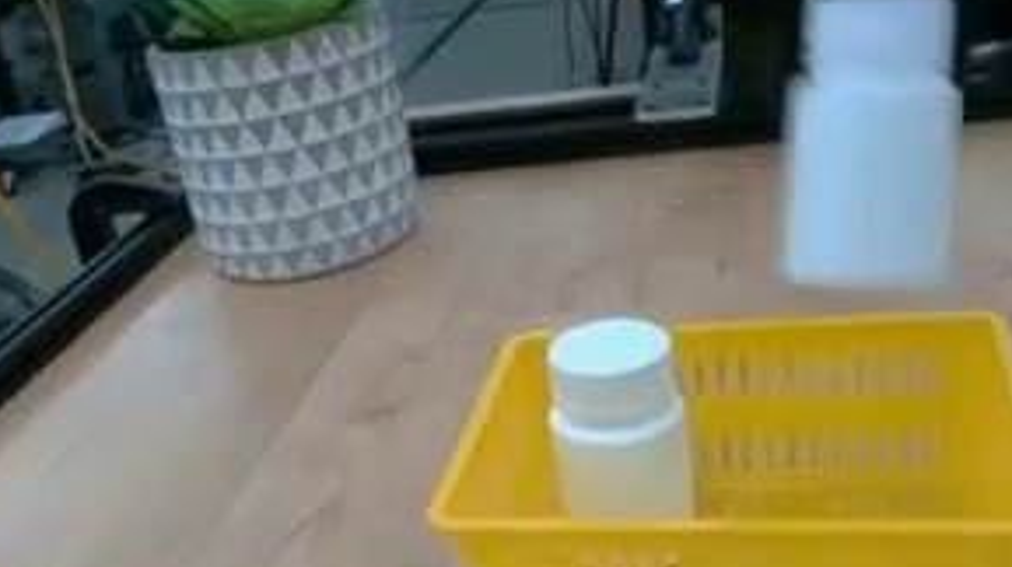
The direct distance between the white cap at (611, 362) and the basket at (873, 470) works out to 11 cm.
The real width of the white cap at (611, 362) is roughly 3 cm.
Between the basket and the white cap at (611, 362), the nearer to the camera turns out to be the white cap.
